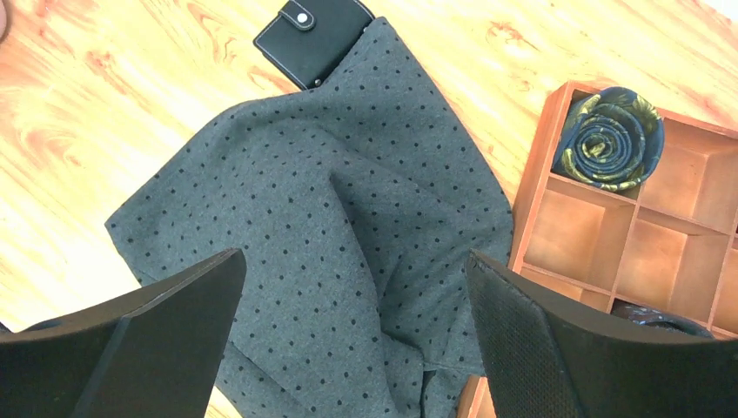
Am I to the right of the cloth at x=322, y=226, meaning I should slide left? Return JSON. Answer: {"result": true}
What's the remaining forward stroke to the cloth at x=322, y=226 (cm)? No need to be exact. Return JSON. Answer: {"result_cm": 10}
